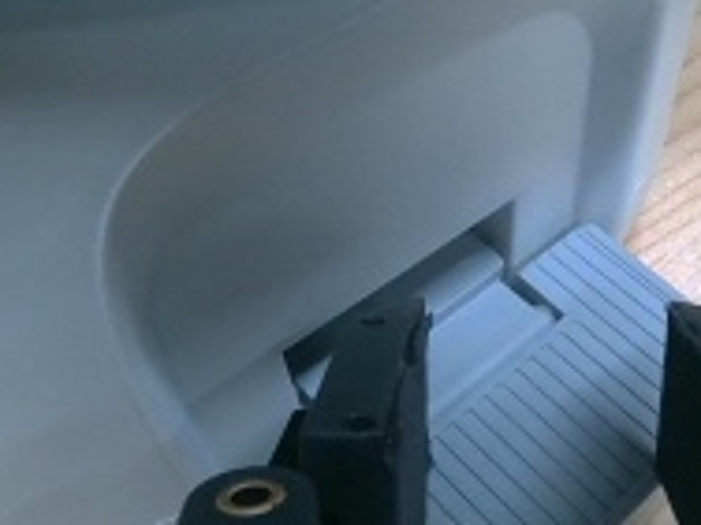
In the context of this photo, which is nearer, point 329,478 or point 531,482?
point 329,478

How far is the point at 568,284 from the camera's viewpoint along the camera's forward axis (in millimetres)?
116

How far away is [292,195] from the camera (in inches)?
3.33

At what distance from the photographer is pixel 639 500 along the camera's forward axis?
3.87 inches

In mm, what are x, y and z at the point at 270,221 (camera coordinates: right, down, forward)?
(-8, -4, 85)

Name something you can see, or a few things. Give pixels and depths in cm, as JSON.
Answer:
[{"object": "grey pedal", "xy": [538, 474], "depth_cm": 10.0}]

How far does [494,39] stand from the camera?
9.2 centimetres

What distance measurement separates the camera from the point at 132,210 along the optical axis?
68 mm

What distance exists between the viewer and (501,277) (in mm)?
127

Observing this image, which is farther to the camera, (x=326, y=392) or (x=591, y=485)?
(x=591, y=485)

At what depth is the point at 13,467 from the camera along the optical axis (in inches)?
3.30

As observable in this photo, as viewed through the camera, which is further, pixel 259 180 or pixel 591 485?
pixel 591 485

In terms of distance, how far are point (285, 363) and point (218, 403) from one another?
0.010m

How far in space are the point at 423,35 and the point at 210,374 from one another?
0.043m

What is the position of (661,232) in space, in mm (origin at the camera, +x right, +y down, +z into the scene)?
(60, -6, 151)

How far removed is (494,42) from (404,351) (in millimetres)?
36

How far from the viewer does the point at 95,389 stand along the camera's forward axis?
3.11 inches
